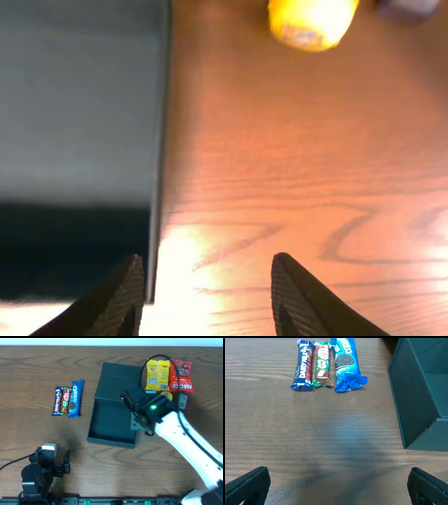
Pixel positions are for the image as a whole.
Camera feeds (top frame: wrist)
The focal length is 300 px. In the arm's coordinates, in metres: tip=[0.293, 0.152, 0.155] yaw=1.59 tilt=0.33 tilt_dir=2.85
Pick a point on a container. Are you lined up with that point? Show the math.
Container: pixel (29, 103)
Spot straight below the gripper: (183, 185)
Gap right in the image ~ -0.122 m
Gap up in the image ~ 0.066 m
Image right, in the arm's axes = (cos(yaw), sin(yaw)) = (cos(1.59), sin(1.59)) = (-0.019, 1.000)
Image up, in the arm's axes = (-sin(yaw), cos(yaw)) = (-1.000, -0.019)
Move = gap right * image right + gap up * image up = -0.122 * (-0.019, 1.000) + 0.066 * (-1.000, -0.019) = (-0.064, -0.123) m
Target = tip + move = (0.293, 0.152) + (-0.064, -0.123) = (0.229, 0.029) m
Length of the move = sqrt((-0.064)**2 + (-0.123)**2) = 0.139 m
Lined up (within 0.02 m)? 0.139 >= 0.02, so no
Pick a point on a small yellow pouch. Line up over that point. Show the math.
Small yellow pouch: pixel (313, 18)
Spot straight below the gripper: (183, 185)
Gap right in the image ~ 0.083 m
Gap up in the image ~ 0.120 m
Image right, in the arm's axes = (cos(yaw), sin(yaw)) = (cos(1.59), sin(1.59)) = (-0.019, 1.000)
Image up, in the arm's axes = (-sin(yaw), cos(yaw)) = (-1.000, -0.019)
Move = gap right * image right + gap up * image up = 0.083 * (-0.019, 1.000) + 0.120 * (-1.000, -0.019) = (-0.122, 0.081) m
Target = tip + move = (0.293, 0.152) + (-0.122, 0.081) = (0.171, 0.233) m
Length of the move = sqrt((-0.122)**2 + 0.081**2) = 0.146 m
Lined up already (within 0.02 m)? 0.146 >= 0.02, so no
